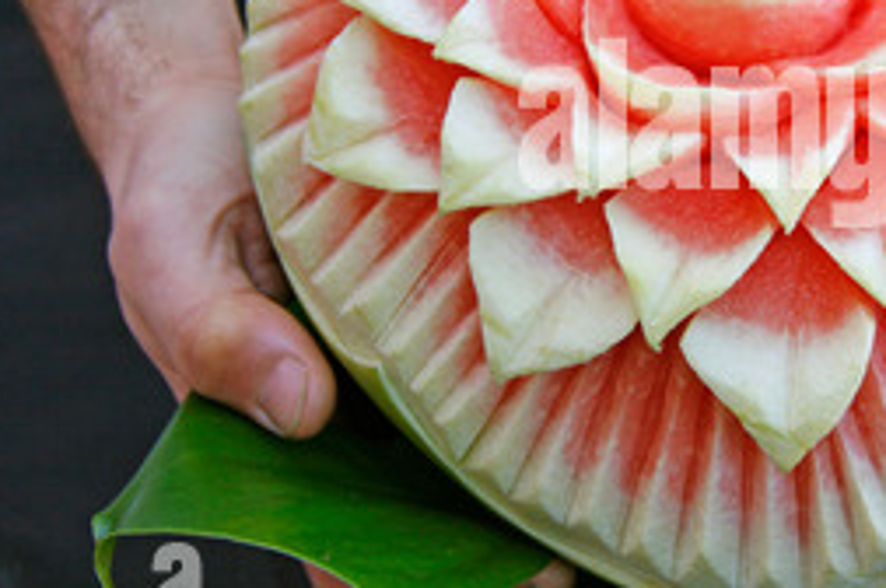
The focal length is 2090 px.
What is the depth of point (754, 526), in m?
0.553
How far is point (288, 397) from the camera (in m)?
0.597
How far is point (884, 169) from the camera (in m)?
0.524
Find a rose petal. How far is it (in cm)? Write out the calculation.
Position in the image: (786, 348)
Edges: (772, 456), (800, 232)
Span in the image = √((800 − 772)² + (456 − 232)²) = 226 px
Real span ≈ 5.7 cm
Depth = focal length × real span ÷ span in the image = 2090 × 5.7 ÷ 226 = 52.7 cm
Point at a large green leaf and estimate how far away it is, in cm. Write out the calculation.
Position in the image: (327, 512)
Edges: (141, 467), (541, 565)
Span in the image = √((541 − 141)² + (565 − 467)²) = 412 px
Real span ≈ 11.3 cm
Depth = focal length × real span ÷ span in the image = 2090 × 11.3 ÷ 412 = 57.3 cm
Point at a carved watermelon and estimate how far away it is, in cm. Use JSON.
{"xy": [747, 159], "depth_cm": 51.3}
